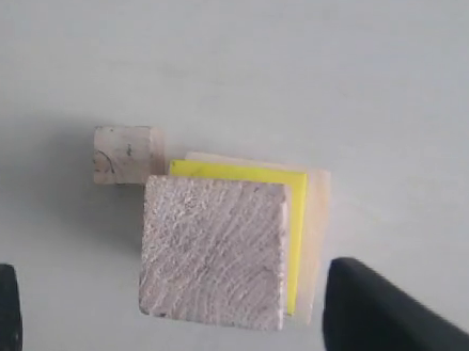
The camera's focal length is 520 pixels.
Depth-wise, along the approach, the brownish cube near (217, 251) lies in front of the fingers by 5.4 centimetres.
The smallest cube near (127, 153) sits 35.1 centimetres from the camera.
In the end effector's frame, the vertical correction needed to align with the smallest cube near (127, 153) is 4.9 centimetres down.
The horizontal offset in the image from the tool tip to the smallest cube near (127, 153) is 2.4 centimetres to the left.
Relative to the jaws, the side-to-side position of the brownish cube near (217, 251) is 1.7 centimetres to the right.
